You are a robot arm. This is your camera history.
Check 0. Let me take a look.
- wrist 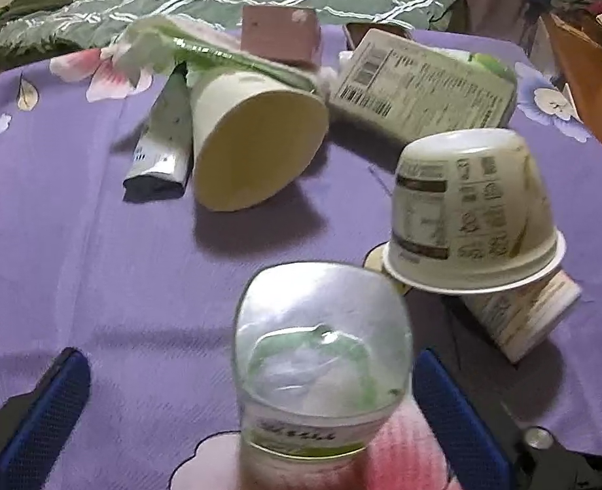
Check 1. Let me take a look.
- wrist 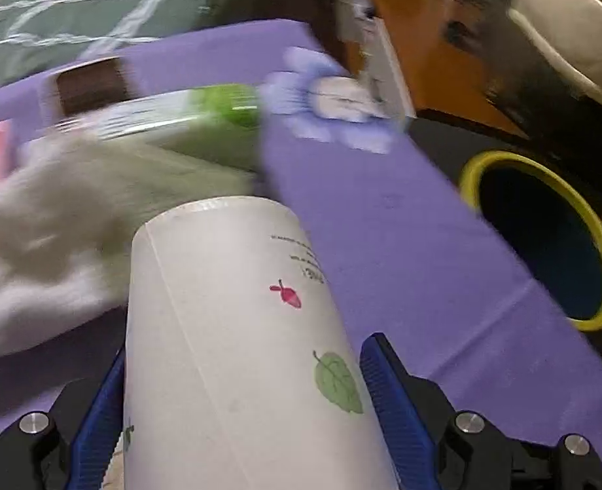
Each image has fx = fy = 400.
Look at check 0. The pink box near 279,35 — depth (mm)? 238
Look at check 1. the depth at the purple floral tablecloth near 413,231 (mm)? 268
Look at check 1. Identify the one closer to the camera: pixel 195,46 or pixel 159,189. pixel 159,189
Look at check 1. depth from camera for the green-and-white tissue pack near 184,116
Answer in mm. 217
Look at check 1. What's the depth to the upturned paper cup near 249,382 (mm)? 75
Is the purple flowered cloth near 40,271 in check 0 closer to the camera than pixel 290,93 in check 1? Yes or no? yes
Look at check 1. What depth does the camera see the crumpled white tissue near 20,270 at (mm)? 155
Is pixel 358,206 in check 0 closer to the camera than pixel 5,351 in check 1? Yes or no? no
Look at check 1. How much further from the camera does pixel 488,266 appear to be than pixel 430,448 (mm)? 195
